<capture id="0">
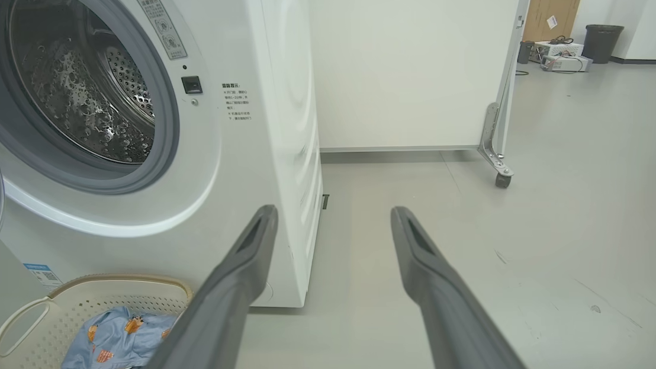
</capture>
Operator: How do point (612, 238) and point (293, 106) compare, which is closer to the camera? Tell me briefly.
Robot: Closer: point (293, 106)
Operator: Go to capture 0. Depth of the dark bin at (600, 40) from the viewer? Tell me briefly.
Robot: Roughly 87.3 inches from the viewpoint.
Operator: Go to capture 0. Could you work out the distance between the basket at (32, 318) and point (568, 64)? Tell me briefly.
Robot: That's roughly 118.9 inches.
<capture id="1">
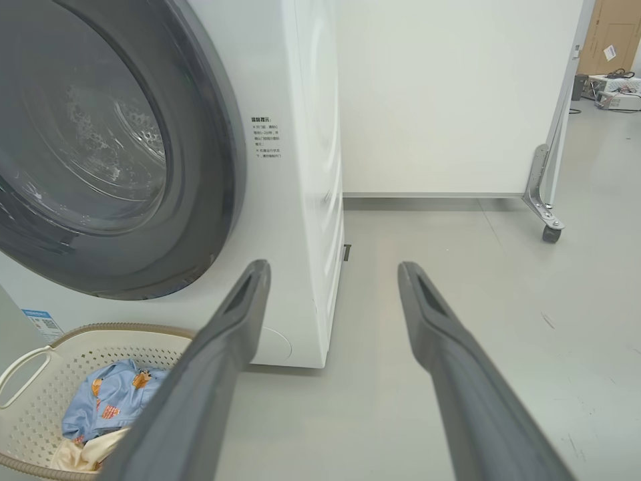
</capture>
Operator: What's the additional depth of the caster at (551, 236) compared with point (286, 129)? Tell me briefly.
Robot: Around 20.9 inches deeper.
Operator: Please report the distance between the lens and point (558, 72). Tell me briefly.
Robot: I'd say 31.6 inches.
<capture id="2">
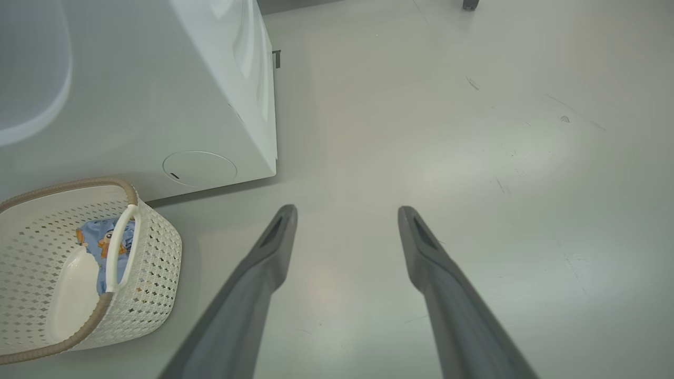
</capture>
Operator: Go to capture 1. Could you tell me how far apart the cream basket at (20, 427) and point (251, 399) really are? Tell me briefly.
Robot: They're about 12.8 inches apart.
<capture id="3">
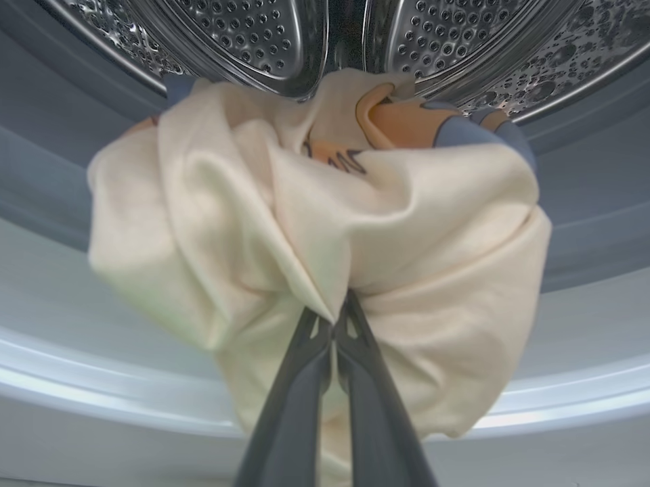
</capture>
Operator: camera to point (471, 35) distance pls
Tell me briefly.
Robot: 12.9 inches or so.
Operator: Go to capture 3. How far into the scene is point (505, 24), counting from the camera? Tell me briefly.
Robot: Point (505, 24) sits about 12.1 inches away.
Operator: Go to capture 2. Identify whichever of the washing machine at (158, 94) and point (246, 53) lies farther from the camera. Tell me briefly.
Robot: I'd go with point (246, 53).
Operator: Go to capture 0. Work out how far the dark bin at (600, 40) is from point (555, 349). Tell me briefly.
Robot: My estimate is 110.5 inches.
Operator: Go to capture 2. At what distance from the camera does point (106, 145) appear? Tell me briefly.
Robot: It's roughly 13.0 inches from the lens.
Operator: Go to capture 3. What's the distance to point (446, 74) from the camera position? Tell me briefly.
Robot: 13.7 inches, roughly.
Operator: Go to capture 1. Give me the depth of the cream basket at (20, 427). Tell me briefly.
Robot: It's roughly 17.4 inches from the lens.
